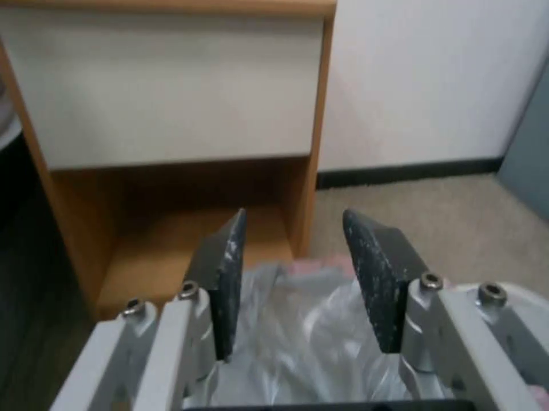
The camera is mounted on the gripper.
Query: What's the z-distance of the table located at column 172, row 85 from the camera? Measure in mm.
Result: Approximately 353 mm.
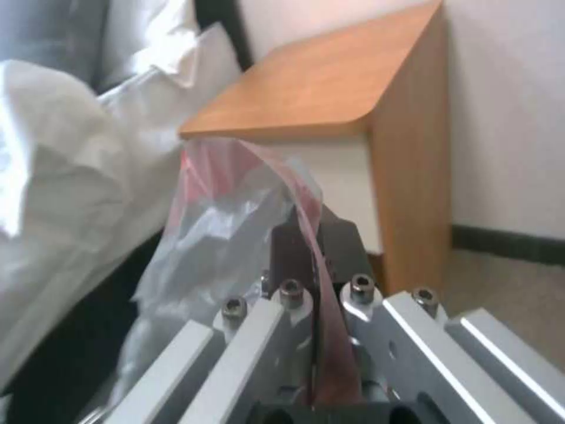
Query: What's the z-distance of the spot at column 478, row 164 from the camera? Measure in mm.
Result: Approximately 618 mm.
